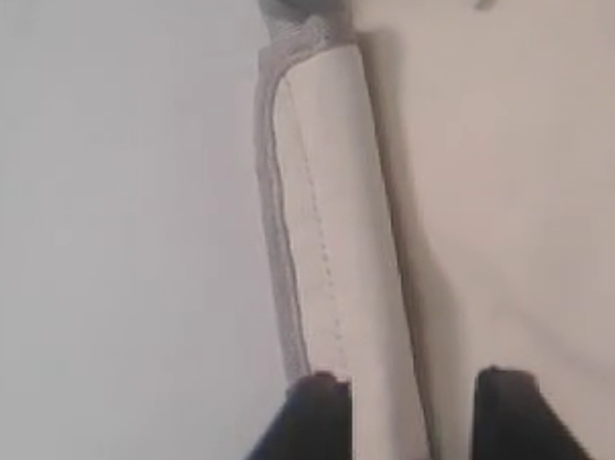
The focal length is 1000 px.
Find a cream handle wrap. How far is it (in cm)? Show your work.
Location: (339, 237)
Opposite edges: (273, 282), (397, 262)
Apparent size = sqrt((397 - 273)**2 + (282 - 262)**2) = 126 px
True size ~ 3.4 cm
Distance = focal length * true size / apparent size = 1000 * 3.4 / 126 = 27.0 cm
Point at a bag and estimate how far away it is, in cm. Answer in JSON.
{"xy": [561, 176], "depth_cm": 23.5}
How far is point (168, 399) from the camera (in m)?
0.278
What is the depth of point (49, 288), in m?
0.284
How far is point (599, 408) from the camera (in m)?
0.232
